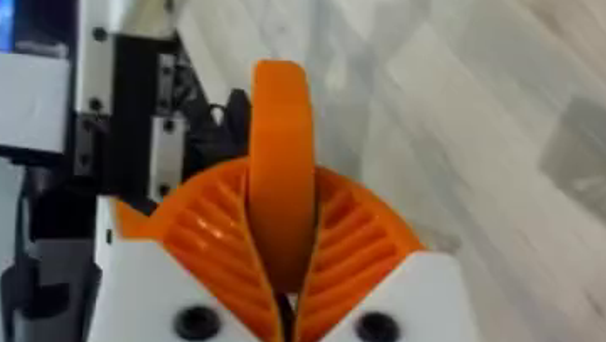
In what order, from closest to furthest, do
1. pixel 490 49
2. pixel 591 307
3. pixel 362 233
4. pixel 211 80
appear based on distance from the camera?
pixel 362 233
pixel 591 307
pixel 490 49
pixel 211 80

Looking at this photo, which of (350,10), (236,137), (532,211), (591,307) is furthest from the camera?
(236,137)

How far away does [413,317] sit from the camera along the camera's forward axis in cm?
15.1

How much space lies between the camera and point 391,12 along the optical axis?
16.80 inches

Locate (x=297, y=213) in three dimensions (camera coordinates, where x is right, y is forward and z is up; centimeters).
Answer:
(-0.2, 17.9, -1.2)

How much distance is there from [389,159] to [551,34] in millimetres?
138

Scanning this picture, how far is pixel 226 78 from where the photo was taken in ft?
2.149

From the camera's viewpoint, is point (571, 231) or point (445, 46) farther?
point (445, 46)

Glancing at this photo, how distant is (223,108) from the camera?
649 millimetres

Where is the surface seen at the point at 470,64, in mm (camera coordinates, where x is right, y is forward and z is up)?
(97, 363, 62)

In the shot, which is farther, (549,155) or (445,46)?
(445,46)

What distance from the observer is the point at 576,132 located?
0.999ft

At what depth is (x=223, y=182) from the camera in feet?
0.604

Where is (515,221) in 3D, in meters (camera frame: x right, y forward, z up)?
(0.113, 0.333, -0.027)

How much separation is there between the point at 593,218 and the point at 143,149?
0.248m

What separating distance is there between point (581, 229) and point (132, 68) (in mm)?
260

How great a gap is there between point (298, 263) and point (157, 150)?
0.217 m

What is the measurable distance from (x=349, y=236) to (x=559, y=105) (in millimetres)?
187

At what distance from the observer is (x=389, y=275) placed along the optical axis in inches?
6.46

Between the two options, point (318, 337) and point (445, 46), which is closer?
point (318, 337)

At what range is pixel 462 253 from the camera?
1.192ft

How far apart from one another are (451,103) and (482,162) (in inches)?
1.73

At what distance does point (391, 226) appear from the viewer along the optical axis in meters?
0.174
